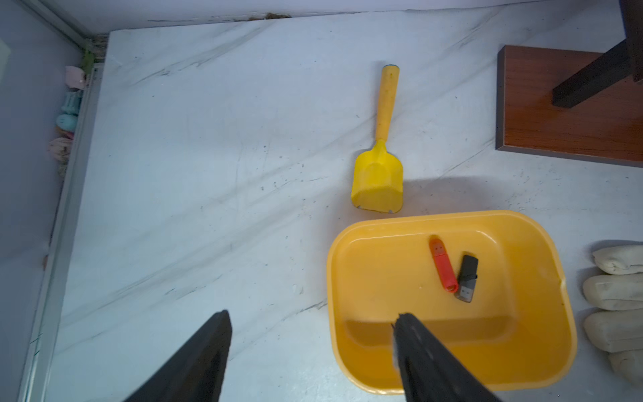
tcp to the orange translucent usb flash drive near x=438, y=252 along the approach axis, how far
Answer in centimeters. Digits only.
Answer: 17
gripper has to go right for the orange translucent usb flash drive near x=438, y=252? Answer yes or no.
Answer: Yes
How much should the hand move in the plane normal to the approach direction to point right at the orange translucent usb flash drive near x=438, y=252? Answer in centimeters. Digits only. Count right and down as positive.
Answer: 16, 11
